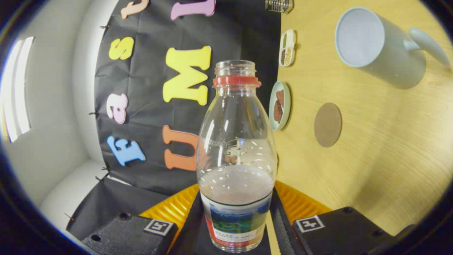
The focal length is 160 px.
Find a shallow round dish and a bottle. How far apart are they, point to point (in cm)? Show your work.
Shallow round dish: pixel (280, 85), depth ≈ 58.9 cm
Bottle: pixel (237, 153), depth ≈ 9.6 cm
Gap in the image plane ≈ 24.8 cm
Depth gap = 58.9 - 9.6 = 49.3 cm
Straight-line distance = √(gap in the image plane² + depth gap²) = √(24.8² + 49.3²) = 55.2 cm
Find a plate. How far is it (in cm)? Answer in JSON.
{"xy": [286, 40], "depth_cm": 56.6}
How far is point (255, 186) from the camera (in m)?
0.099
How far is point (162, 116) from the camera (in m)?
0.913
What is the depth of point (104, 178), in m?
1.023
